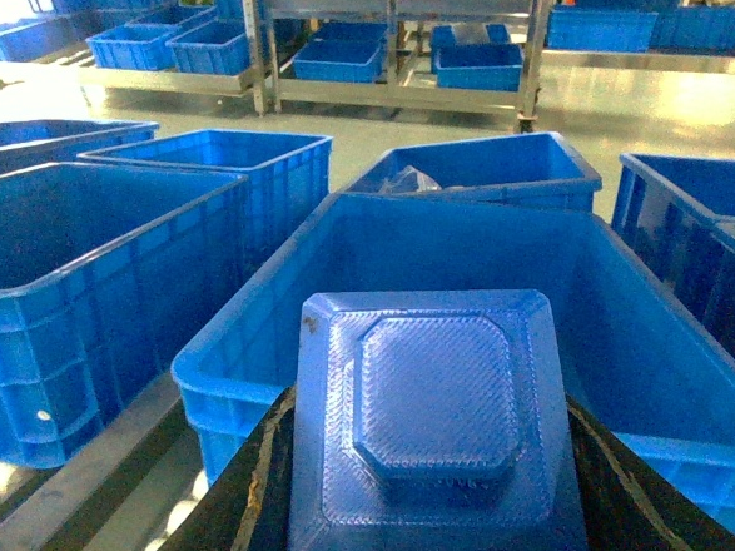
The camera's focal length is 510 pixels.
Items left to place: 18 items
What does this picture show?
A gripper holds a blue object in front of several blue plastic bins, with metal racks holding more blue containers in the background.

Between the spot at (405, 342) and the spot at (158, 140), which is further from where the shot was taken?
the spot at (158, 140)

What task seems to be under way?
The gripper seems to be moving an object into or out of a bin.

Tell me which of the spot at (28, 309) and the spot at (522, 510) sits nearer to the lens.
the spot at (522, 510)

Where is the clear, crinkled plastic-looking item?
It is in the blue bin just behind the large bin in the middle.

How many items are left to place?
18 items

